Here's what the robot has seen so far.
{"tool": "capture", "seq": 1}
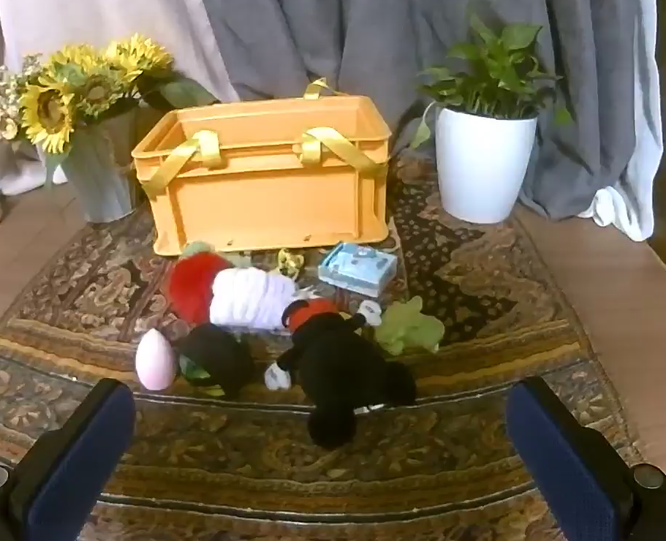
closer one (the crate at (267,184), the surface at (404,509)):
surface at (404,509)
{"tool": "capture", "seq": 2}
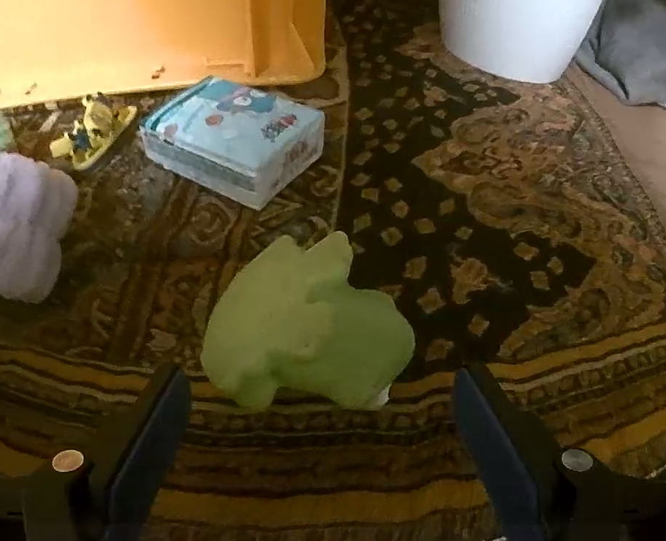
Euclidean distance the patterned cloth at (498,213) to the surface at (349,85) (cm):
12.6
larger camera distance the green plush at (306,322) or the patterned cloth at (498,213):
patterned cloth
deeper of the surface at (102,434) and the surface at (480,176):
surface at (480,176)
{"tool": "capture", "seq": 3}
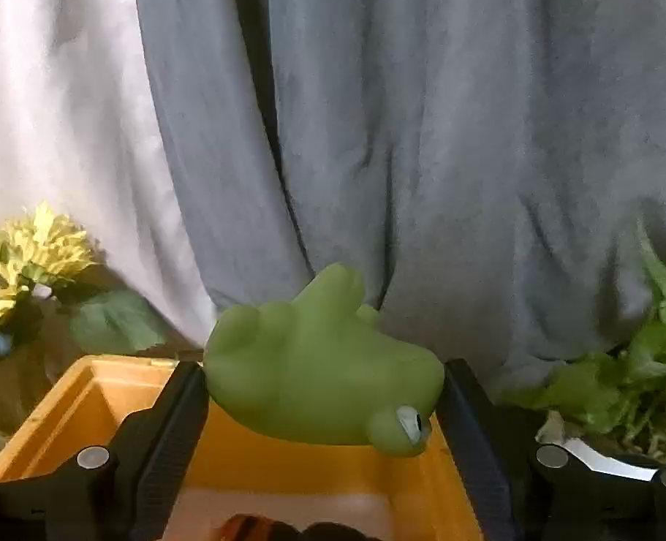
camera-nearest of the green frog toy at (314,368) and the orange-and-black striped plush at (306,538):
green frog toy
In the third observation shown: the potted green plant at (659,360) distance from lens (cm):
21.7
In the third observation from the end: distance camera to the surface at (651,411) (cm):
32.6
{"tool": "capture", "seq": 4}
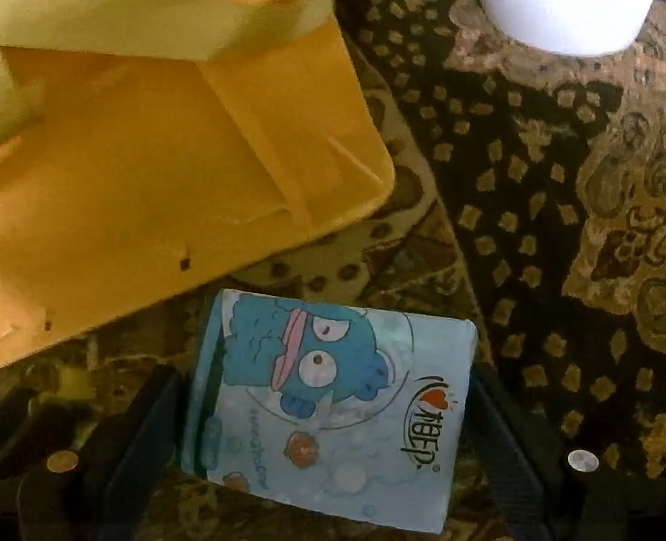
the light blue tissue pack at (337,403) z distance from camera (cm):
9.8
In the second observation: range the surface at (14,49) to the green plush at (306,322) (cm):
26.5
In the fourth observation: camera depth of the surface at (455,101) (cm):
21.2
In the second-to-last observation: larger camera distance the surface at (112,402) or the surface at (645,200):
surface at (112,402)
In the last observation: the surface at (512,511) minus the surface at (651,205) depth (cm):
-8.1
